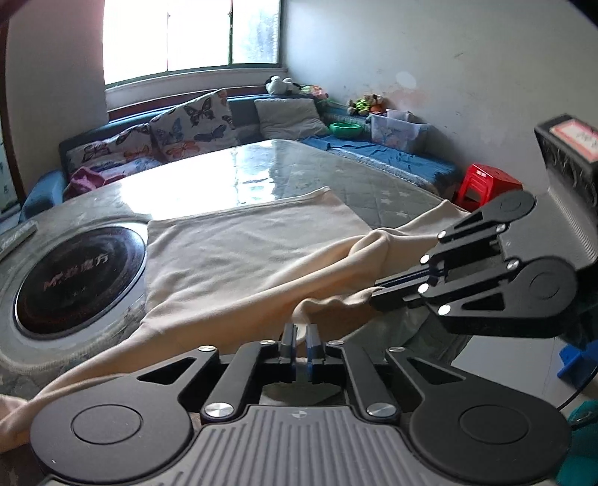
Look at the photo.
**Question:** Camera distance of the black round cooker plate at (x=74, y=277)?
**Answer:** Approximately 10.8 in

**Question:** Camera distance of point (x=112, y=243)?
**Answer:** Approximately 13.1 in

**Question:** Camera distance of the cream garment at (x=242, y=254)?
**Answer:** Approximately 12.1 in

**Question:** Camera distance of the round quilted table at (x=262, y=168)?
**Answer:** Approximately 22.1 in

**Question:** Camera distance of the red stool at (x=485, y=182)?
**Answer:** Approximately 47.5 in

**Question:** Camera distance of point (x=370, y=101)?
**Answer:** Approximately 80.5 in

